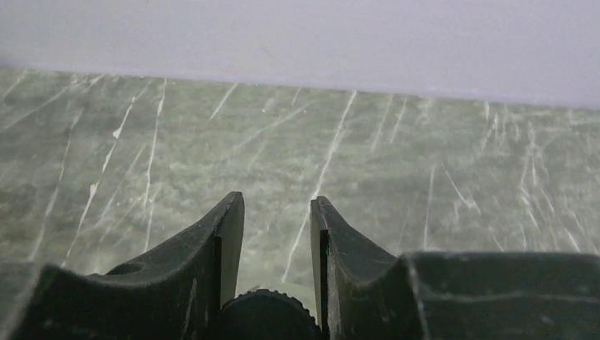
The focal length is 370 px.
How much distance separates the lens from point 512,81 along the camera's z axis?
425 millimetres

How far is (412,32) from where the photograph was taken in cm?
38.3

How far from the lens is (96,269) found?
1.115ft

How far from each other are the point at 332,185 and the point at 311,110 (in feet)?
0.337

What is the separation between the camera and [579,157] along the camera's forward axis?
1.338 ft

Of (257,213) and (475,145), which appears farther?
(475,145)

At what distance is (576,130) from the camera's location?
427 millimetres

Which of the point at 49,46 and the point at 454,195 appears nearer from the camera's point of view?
the point at 454,195

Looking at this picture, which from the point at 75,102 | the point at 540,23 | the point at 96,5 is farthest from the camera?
the point at 75,102

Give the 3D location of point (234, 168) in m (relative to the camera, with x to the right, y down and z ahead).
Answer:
(-0.072, -0.002, 0.396)

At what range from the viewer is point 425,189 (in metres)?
0.386

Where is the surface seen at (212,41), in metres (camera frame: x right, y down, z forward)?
(-0.102, -0.150, 0.419)

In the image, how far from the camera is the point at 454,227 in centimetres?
36.5

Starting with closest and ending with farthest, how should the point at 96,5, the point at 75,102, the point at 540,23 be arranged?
the point at 540,23 < the point at 96,5 < the point at 75,102

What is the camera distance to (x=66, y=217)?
0.365 metres

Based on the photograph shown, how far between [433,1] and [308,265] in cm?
28.2

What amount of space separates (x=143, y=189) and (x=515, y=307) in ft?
1.301

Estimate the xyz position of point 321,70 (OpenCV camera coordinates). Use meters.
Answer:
(0.026, -0.121, 0.441)

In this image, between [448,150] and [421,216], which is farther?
[448,150]

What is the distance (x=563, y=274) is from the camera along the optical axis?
33mm

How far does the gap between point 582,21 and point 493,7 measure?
0.090m

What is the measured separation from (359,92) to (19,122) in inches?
16.29

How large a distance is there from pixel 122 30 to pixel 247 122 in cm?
18.1
